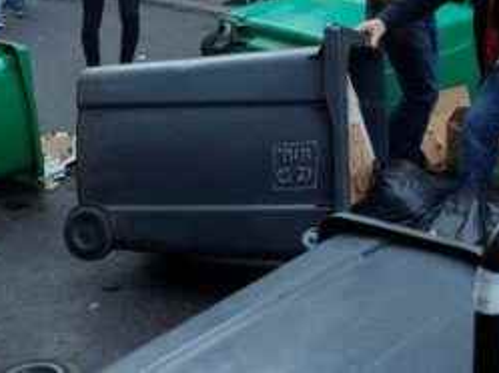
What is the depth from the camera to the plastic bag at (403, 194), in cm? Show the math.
Opposite edges: (352, 209), (453, 181)
Real size across the view ≈ 39.5 cm
Size in pixels = √((453 − 352)² + (209 − 181)²) = 105 px
Focal length ≈ 1100 px
Depth = focal length × real size / size in pixels = 1100 × 39.5 / 105 = 413.8 cm
